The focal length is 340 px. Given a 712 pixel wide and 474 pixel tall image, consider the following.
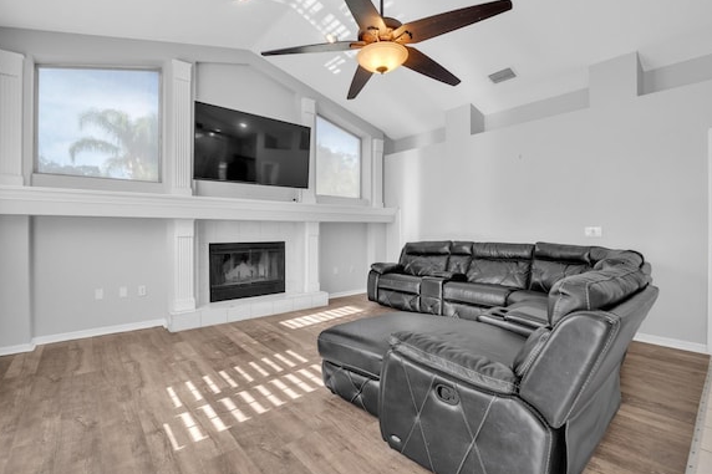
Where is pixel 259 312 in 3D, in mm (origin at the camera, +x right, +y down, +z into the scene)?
(-1225, 969, 4362)

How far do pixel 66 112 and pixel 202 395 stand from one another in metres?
3.28

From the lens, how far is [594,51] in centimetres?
360

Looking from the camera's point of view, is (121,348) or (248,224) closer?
(121,348)

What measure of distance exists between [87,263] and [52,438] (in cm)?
231

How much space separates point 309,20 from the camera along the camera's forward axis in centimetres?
395

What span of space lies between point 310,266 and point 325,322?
1.18m

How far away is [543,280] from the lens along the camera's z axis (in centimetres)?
381

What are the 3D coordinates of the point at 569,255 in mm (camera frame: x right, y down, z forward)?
(2331, 204, 3679)

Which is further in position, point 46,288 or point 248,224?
point 248,224

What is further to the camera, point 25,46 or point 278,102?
point 278,102

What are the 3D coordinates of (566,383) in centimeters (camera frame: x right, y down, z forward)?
(71, 49, 113)

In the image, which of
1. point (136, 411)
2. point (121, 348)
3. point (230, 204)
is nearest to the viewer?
point (136, 411)

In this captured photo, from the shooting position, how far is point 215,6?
3.54m

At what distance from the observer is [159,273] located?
4070mm

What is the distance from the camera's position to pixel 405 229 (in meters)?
6.09

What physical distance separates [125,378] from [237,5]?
3.66 m

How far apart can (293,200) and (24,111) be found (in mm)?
2880

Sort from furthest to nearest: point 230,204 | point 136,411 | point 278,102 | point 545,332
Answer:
point 278,102 > point 230,204 > point 136,411 > point 545,332

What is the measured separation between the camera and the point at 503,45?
3815 millimetres

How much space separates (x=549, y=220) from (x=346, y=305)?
294cm

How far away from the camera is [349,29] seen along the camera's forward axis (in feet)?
13.2

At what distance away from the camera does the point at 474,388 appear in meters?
1.35
